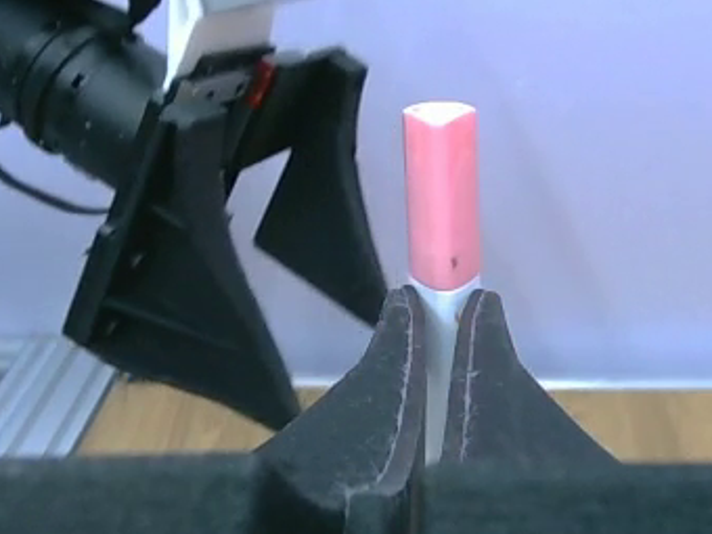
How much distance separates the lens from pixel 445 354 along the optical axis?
0.111m

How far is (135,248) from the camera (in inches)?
11.41

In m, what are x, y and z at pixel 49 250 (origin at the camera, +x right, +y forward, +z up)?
(-0.253, 0.733, 0.016)

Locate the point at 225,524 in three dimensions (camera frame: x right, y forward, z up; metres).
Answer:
(-0.005, 0.035, -0.010)

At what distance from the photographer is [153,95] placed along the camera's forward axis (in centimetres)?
29.0

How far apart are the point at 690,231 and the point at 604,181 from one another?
86 millimetres

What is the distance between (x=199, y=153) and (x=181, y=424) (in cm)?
45.4

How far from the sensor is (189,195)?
27.4 cm

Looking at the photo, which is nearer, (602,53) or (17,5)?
(17,5)

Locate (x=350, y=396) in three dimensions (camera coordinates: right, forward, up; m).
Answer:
(0.000, 0.098, -0.015)

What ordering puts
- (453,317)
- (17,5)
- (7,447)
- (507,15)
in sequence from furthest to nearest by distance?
1. (7,447)
2. (507,15)
3. (17,5)
4. (453,317)

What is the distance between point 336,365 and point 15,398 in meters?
0.259

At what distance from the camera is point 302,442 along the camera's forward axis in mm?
85

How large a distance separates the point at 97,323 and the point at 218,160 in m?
0.073

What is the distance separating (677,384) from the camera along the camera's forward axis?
2.173ft

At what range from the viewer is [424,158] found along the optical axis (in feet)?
0.441

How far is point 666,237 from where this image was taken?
2.059 feet

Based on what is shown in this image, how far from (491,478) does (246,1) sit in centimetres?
26.2

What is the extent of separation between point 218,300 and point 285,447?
210mm

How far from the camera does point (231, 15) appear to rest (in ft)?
0.942

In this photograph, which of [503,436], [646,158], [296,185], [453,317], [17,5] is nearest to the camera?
[503,436]

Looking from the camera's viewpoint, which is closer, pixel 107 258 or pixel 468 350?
pixel 468 350

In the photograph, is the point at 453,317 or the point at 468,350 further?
the point at 453,317
